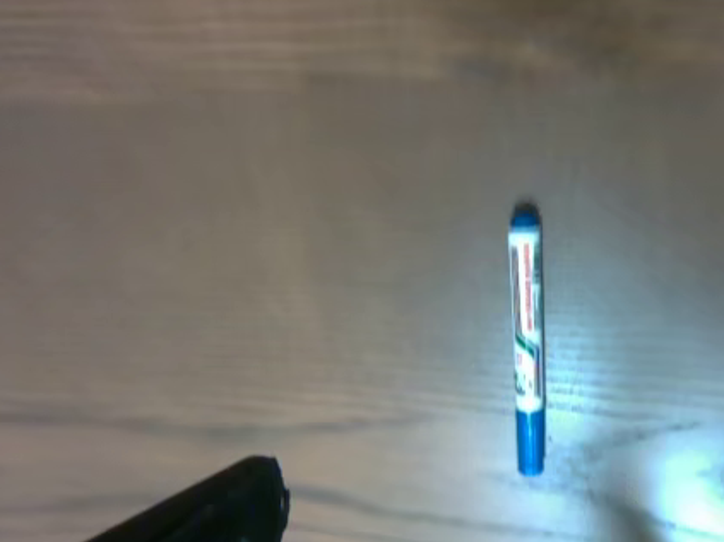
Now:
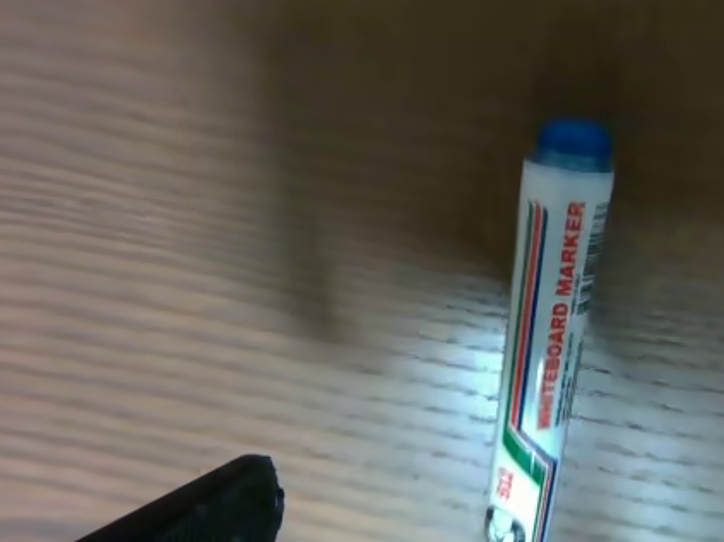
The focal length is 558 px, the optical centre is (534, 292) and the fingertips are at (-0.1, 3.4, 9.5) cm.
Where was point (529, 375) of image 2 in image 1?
[521, 310]
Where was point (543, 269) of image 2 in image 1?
[519, 269]
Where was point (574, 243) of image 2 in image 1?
[528, 258]
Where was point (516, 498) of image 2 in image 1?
[524, 364]
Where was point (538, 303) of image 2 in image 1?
[519, 282]
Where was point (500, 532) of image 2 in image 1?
[521, 382]
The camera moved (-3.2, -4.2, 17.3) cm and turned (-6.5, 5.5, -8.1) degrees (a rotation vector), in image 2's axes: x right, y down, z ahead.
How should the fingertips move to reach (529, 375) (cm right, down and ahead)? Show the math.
Match in image 1: (521, 310)
Lens distortion: small
Without the rotation = (521, 310) rotated by (6.5, -5.5, 8.1) degrees = (469, 241)
Parallax in y = 241 - 375 = -134 px
Pixels from centre = 241 - 292 = -51 px
Depth = (focal length * move down - pixels from centre * move ahead) / parallax = (558 * (-4.2) - (-51) * 17.3) / (-134) = (-2343.6 - (-882.3)) / (-134) = -1461.3 / (-134) = 10.9 cm
Right of the camera = (x - centre x) * depth / focal length = (529 - 534) * 10.9 / 558 = -0.1 cm
Down from the camera = (y - centre y) * depth / focal length = (375 - 292) * 10.9 / 558 = 1.6 cm
From the fingertips = (right, down, depth) - fingertips = (-0.1, 1.6, 10.9) - (-0.1, 3.4, 9.5) = (0.0, -1.8, 1.4) cm
Would closing now pinch that exact spot? no
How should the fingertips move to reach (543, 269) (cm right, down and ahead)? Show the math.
Match in image 1: (519, 269)
Lens distortion: small
Without the rotation = (519, 269) rotated by (6.5, -5.5, 8.1) degrees = (473, 199)
Parallax in x = 473 - 543 = -70 px
Pixels from centre = 473 - 534 = -61 px
Depth = (focal length * move right - pixels from centre * move ahead) / parallax = (558 * (-3.2) - (-61) * 17.3) / (-70) = (-1785.6 - (-1055.3)) / (-70) = -730.3 / (-70) = 10.4 cm
Right of the camera = (x - centre x) * depth / focal length = (543 - 534) * 10.4 / 558 = 0.2 cm
Down from the camera = (y - centre y) * depth / focal length = (269 - 292) * 10.4 / 558 = -0.4 cm
From the fingertips = (right, down, depth) - fingertips = (0.2, -0.4, 10.4) - (-0.1, 3.4, 9.5) = (0.3, -3.8, 0.9) cm
Would closing now pinch that exact spot? no
